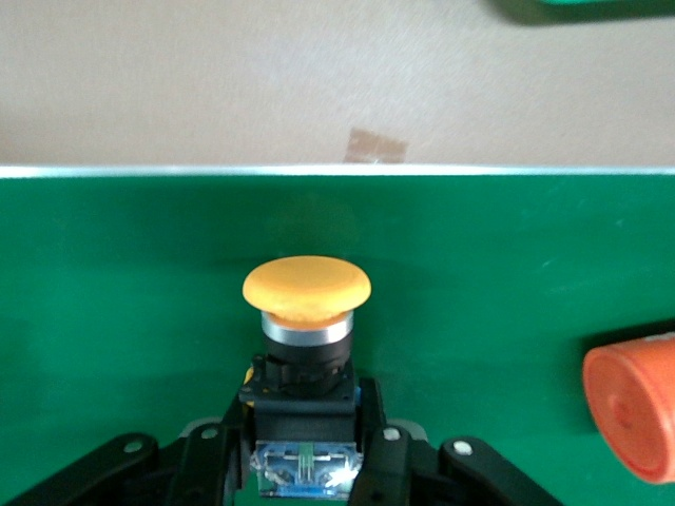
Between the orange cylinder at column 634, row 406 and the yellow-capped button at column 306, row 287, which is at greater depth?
Between the yellow-capped button at column 306, row 287 and the orange cylinder at column 634, row 406, the one that lies farther from the camera is the orange cylinder.
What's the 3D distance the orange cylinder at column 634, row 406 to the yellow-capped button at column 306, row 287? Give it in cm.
A straight line from the orange cylinder at column 634, row 406 to the yellow-capped button at column 306, row 287 would be 12.8cm long.
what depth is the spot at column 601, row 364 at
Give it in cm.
The camera is separated from the spot at column 601, row 364 by 15.6cm.
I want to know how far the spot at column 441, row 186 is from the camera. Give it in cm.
Looking through the camera, the spot at column 441, row 186 is about 13.8cm away.
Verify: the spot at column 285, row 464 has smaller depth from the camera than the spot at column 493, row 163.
yes
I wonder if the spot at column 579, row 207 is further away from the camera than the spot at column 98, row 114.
no
